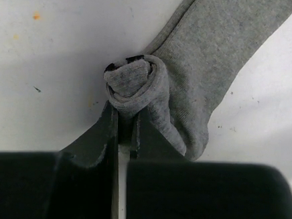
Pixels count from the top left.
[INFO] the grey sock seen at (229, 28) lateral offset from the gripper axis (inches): 3 to the right
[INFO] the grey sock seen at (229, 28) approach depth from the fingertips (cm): 6
